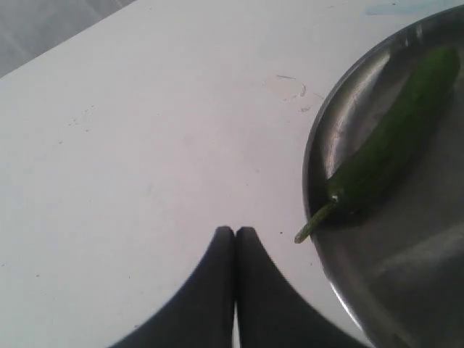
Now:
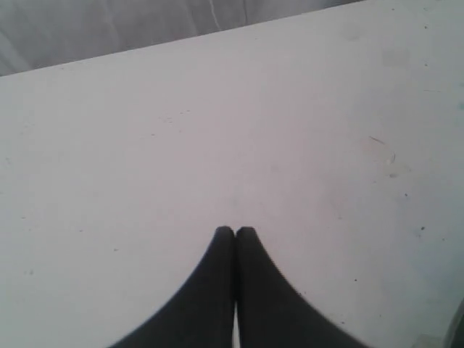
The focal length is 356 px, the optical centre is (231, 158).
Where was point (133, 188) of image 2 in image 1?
[47, 203]
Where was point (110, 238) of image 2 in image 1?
[30, 262]
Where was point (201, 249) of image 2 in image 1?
[122, 246]
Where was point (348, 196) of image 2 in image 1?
[262, 145]
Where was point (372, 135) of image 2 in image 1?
[278, 73]
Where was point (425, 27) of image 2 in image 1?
out of view
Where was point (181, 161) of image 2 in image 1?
[91, 159]
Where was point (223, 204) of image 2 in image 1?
[139, 193]
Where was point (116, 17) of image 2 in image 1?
[10, 28]
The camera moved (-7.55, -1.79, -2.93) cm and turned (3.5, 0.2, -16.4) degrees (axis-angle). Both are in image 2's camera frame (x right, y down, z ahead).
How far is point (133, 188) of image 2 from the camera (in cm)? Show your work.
Match in image 1: (47, 203)
Lens distortion: small
With the camera's turn undone = (47, 203) rotated by (-3.5, -0.2, 16.4) degrees = (36, 170)
Shift in x = 36 − 133 = -97 px
Pixels from centre = 36 − 231 = -195 px
Depth = (focal length × move right − pixels from centre × move ahead) / shift = (356 × (-7.55) − (-195) × (-2.93)) / (-97) = (-2687.8 − 571.35) / (-97) = -3259.15 / (-97) = 33.6 cm
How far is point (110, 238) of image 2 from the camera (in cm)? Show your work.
Match in image 1: (30, 262)
Lens distortion: small
With the camera's turn undone = (30, 262) rotated by (-3.5, -0.2, 16.4) degrees = (1, 223)
Shift in x = 1 − 110 = -109 px
Pixels from centre = 1 − 231 = -230 px
Depth = (focal length × move right − pixels from centre × move ahead) / shift = (356 × (-7.55) − (-230) × (-2.93)) / (-109) = (-2687.8 − 673.9) / (-109) = -3361.7 / (-109) = 30.8 cm
